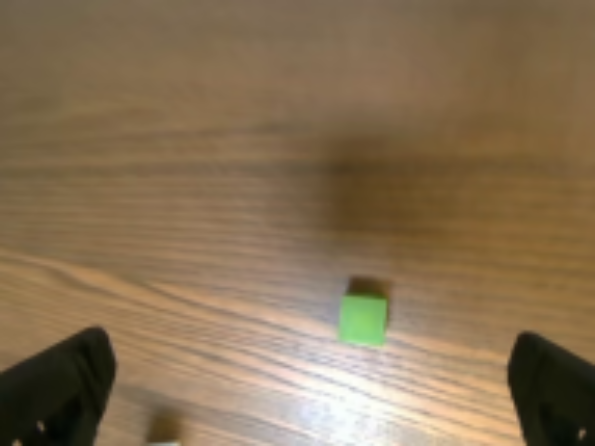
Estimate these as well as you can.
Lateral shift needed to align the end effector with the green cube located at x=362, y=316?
3.0 centimetres right
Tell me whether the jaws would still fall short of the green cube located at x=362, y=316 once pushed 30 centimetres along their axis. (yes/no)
no
